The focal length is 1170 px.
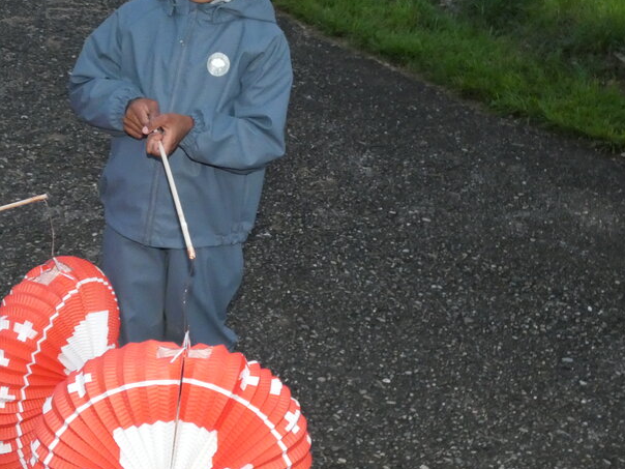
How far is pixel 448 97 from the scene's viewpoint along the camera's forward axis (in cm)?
588

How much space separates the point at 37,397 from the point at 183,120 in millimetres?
726

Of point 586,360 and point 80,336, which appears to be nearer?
point 80,336

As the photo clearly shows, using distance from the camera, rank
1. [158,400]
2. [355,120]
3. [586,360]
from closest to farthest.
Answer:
[158,400] → [586,360] → [355,120]

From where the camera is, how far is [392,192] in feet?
16.0

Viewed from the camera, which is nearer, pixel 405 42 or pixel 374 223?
pixel 374 223

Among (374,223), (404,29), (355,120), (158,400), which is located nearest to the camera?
(158,400)

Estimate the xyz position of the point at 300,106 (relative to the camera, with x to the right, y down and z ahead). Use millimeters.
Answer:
(-57, -616, 5610)

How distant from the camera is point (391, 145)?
5.30 m

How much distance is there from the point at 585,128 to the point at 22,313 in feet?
11.5

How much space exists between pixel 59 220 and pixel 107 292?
173cm

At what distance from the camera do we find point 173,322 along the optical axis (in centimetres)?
296

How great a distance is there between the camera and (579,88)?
5.90 metres

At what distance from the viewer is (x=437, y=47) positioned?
6.31m

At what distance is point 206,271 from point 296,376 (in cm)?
88

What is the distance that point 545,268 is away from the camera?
440 cm

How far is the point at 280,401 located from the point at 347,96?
363 centimetres

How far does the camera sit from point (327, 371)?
3694mm

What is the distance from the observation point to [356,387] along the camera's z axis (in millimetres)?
3628

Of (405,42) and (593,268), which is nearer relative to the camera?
(593,268)

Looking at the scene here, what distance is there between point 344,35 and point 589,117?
1.57m

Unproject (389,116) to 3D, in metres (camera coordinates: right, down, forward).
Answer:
(0.37, -0.56, 5.61)

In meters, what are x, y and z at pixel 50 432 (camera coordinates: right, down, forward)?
(-0.51, 0.38, 2.25)
